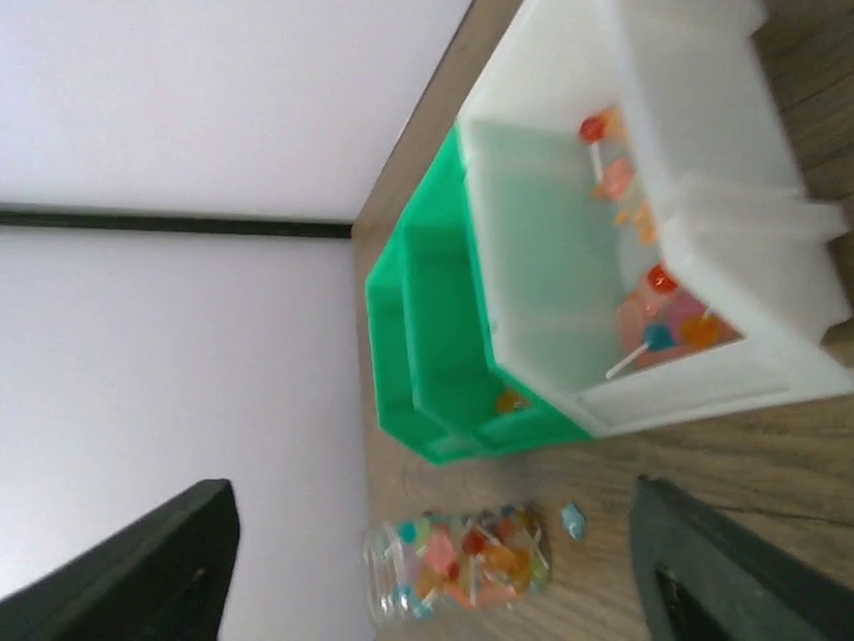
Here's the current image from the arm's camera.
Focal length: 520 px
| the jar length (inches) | 4.8 |
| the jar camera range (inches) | 13.3 |
